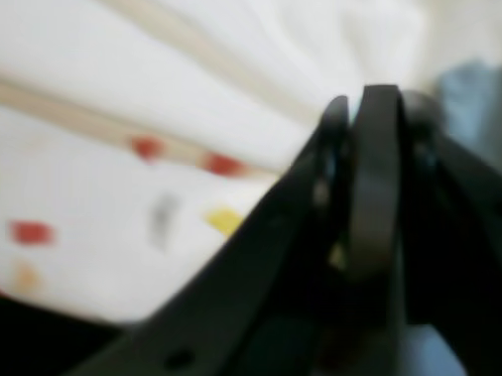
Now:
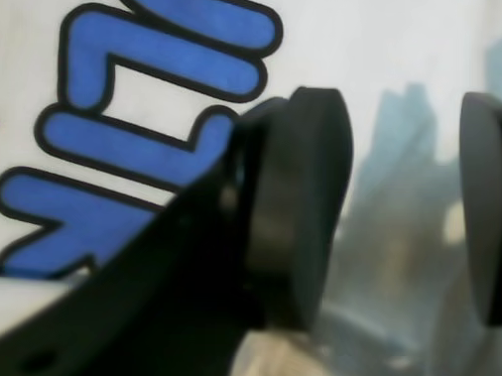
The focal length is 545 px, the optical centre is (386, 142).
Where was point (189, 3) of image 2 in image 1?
out of view
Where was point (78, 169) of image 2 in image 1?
out of view
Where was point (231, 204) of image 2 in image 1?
on the gripper
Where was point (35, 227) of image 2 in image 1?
out of view
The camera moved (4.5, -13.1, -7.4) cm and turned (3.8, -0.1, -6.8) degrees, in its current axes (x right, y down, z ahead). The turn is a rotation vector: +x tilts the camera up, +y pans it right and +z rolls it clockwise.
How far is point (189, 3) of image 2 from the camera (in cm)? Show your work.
In image 1: out of view, so can't triangulate
Estimated depth ~ 19.6 cm
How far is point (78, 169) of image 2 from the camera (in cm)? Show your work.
In image 1: out of view, so can't triangulate
Estimated depth ~ 19.2 cm
